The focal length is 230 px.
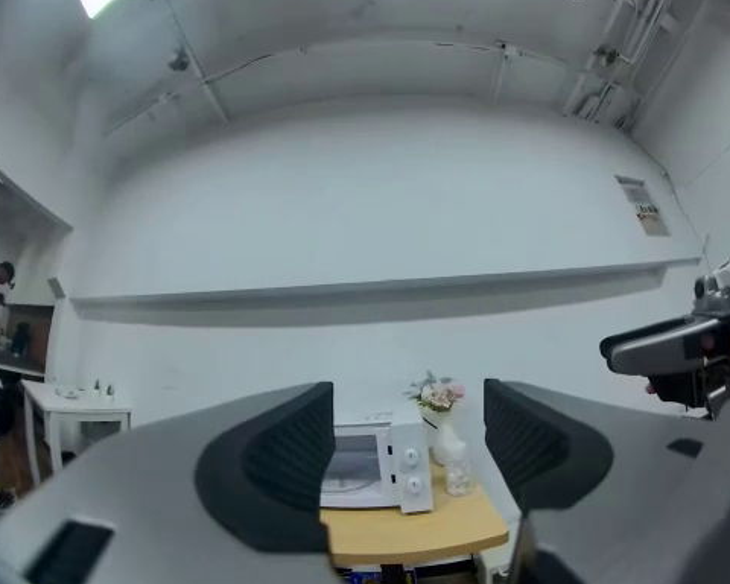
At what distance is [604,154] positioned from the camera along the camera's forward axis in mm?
1041

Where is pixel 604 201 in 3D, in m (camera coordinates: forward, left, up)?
(0.925, -1.529, 0.573)

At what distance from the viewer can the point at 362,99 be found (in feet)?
4.921

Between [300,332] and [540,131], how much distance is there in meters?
2.161

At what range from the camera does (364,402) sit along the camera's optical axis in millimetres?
993

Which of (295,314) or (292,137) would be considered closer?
(295,314)

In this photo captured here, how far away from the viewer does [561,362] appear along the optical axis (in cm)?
87.6

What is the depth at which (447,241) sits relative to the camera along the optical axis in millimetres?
1002

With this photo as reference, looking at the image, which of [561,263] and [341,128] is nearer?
[561,263]

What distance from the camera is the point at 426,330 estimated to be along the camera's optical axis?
1.052 metres

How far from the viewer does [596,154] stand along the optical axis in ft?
3.445

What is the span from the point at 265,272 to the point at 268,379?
51.4cm

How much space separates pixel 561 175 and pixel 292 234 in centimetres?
168.7

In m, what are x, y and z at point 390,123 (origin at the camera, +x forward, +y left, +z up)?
(1.348, -0.136, 1.162)

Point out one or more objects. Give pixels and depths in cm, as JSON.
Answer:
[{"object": "microwave", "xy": [364, 467], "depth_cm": 67.8}]

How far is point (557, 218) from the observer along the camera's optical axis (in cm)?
94.8

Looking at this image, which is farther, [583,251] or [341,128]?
[341,128]

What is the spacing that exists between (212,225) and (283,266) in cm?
62.1
